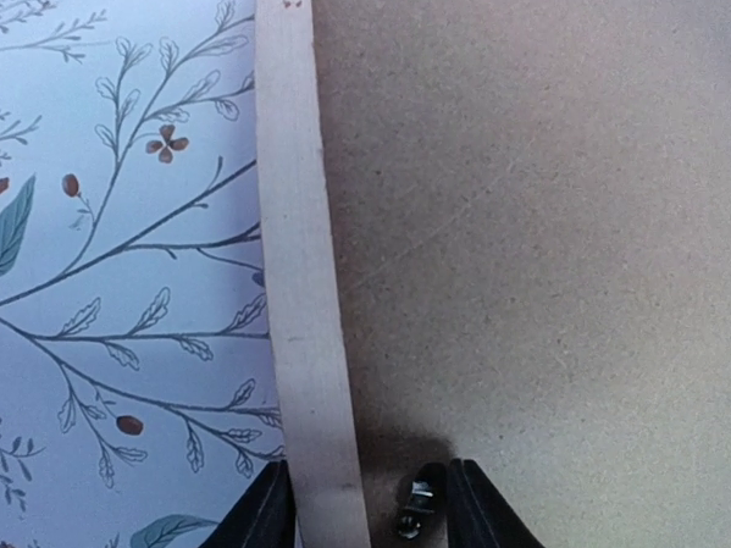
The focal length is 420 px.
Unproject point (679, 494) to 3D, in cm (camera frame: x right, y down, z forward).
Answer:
(12.4, 8.8, 11.6)

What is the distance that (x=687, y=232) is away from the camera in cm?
12.6

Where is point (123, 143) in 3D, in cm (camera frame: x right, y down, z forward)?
(-7.2, -3.8, 10.5)

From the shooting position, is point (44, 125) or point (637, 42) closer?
point (44, 125)

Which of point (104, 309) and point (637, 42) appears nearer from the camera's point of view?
point (104, 309)

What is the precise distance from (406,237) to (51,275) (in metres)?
0.104

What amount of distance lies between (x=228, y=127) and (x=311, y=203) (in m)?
0.037

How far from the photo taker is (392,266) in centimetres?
11.1

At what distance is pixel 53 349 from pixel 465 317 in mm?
119

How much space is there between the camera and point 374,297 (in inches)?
4.29

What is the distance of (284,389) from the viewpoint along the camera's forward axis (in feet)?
0.304

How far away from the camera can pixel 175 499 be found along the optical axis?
0.096m

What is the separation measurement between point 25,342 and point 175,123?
0.262ft

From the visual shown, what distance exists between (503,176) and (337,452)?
0.090 m

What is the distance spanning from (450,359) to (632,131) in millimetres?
110

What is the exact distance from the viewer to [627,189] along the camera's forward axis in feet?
0.405

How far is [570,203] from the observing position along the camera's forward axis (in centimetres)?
12.0

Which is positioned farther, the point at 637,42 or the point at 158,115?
the point at 637,42

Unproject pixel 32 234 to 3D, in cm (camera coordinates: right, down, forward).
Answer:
(-10.1, -1.2, 9.8)

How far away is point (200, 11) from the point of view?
0.112m

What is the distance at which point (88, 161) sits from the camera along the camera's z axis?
0.337 ft
